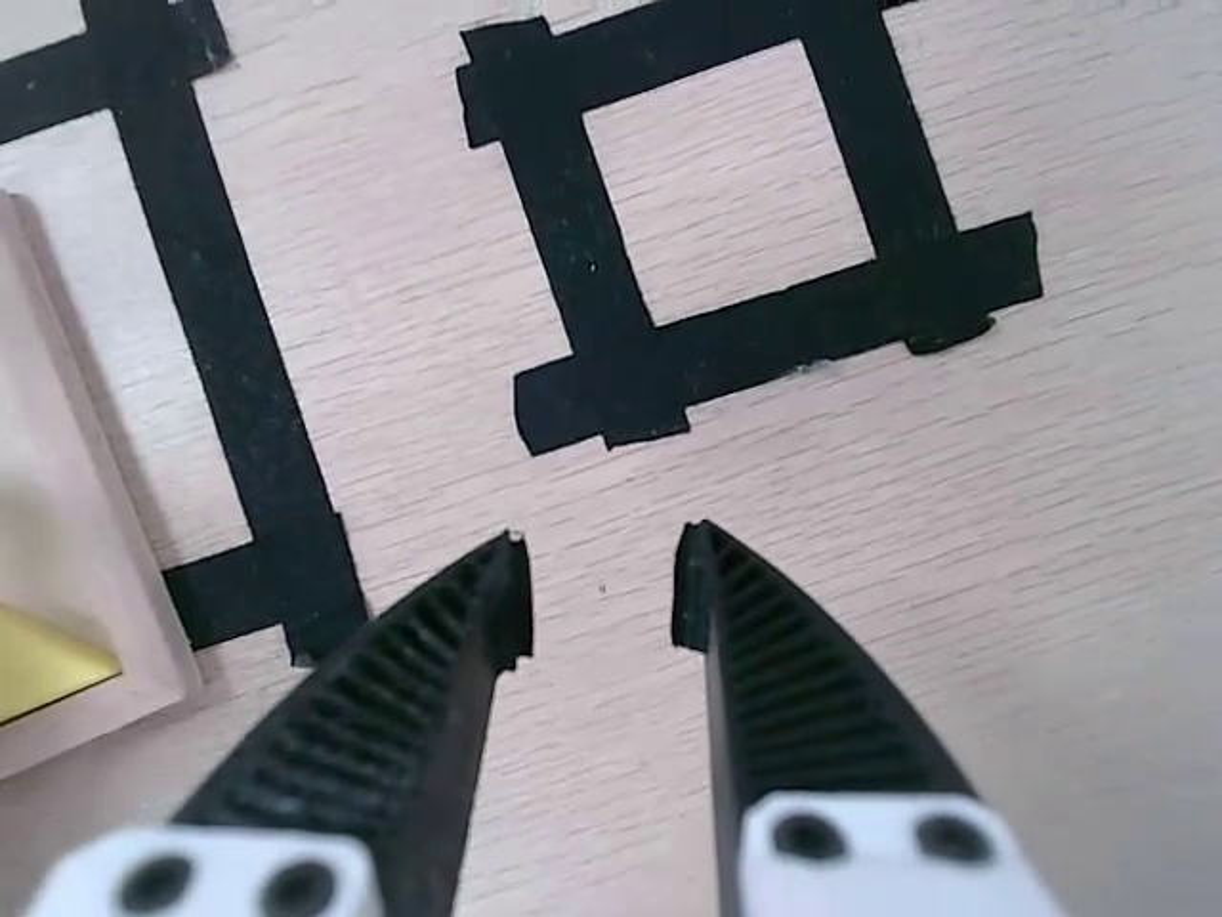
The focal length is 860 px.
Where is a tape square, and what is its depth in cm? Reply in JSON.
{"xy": [736, 191], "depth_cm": 18.9}
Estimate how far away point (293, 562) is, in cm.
18.9
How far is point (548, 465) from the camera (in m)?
0.188
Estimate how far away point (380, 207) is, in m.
0.191
